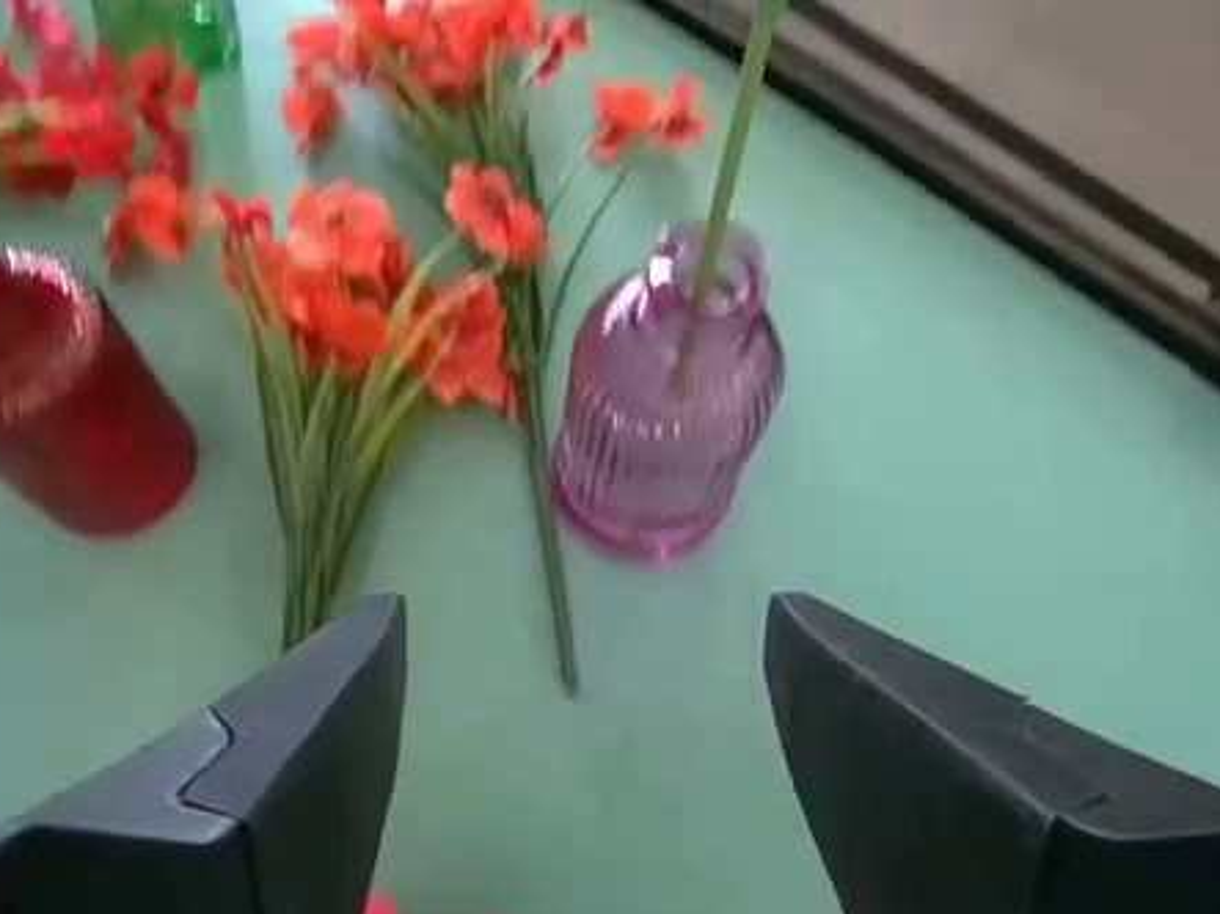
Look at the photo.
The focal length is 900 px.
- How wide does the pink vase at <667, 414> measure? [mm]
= 58
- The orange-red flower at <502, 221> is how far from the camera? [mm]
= 327
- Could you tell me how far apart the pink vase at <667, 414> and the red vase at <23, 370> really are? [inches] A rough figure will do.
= 7
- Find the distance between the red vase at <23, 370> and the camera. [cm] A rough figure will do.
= 24
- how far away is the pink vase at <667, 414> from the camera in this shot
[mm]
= 244
